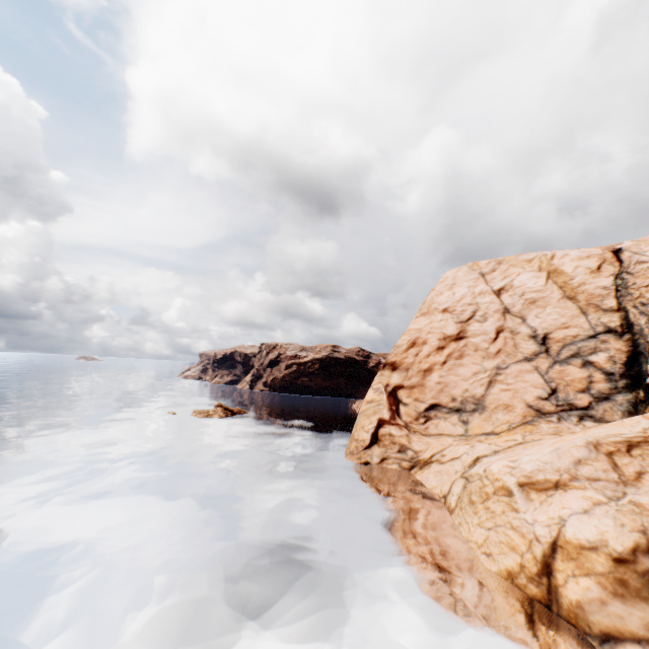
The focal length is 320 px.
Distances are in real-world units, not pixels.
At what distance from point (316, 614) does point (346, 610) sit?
1268mm

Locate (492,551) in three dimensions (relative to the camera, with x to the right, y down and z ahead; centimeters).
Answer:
(910, 1229, 1759)

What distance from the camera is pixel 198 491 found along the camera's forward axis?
24.8 m

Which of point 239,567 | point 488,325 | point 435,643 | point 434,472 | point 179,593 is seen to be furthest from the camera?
point 488,325

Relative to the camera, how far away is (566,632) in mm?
13352

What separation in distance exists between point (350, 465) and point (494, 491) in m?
15.8

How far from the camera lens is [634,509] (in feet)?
47.7

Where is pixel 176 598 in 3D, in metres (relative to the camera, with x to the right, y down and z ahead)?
(-6.29, 11.70, 13.84)

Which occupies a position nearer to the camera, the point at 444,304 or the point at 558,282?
the point at 558,282

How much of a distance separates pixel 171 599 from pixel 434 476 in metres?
22.5

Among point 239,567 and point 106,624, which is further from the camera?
point 239,567

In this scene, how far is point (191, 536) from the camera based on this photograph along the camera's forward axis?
1859 cm

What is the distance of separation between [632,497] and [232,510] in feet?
73.4

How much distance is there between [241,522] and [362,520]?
790 cm

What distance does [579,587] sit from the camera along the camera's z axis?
14070 millimetres

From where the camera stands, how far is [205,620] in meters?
12.8

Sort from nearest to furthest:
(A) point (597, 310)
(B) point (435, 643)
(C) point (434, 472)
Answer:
(B) point (435, 643) → (C) point (434, 472) → (A) point (597, 310)

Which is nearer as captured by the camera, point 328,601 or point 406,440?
point 328,601

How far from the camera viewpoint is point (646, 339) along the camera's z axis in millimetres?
30906

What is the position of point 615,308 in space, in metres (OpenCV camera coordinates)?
(30.27, -1.64, 33.81)

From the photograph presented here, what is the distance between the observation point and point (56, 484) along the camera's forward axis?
24516 millimetres

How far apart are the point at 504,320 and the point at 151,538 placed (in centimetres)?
4314

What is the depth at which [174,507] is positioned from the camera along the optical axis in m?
22.0
